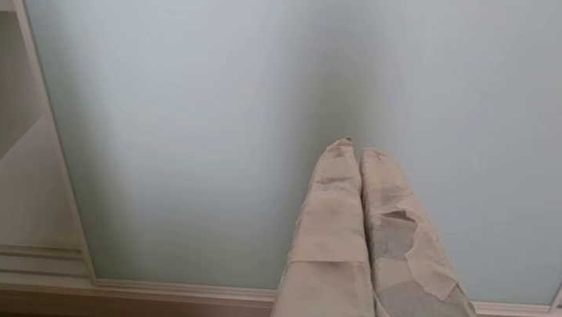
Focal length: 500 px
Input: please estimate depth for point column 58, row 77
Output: 663 millimeters
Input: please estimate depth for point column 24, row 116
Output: 1207 millimeters
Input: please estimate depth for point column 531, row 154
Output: 659 millimeters
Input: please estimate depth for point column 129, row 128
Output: 694 millimeters
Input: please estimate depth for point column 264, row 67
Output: 628 millimeters
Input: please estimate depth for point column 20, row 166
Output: 1120 millimeters
